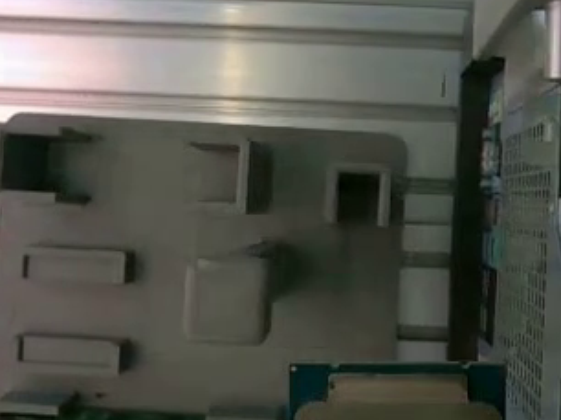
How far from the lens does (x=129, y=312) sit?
399mm

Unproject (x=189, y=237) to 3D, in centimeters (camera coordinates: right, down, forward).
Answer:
(-4.7, 1.4, 39.5)

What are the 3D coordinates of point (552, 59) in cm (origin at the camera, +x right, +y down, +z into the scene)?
(8.8, -4.9, 22.7)

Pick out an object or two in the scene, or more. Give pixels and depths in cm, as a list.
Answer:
- tray [136,283]: 39.8 cm

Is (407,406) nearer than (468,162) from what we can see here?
Yes

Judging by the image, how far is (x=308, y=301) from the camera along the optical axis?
39.0 cm

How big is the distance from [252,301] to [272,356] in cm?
14.8

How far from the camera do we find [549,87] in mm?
247

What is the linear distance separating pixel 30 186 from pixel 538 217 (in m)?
0.258

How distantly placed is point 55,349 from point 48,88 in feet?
0.460

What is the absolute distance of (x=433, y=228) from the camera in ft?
1.275

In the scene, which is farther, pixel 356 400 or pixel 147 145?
pixel 147 145

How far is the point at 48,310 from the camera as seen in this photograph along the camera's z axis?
0.401 m

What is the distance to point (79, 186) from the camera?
0.401 metres

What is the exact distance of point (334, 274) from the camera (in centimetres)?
38.8

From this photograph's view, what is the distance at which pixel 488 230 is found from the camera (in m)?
0.357

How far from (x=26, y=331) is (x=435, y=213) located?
22.7cm
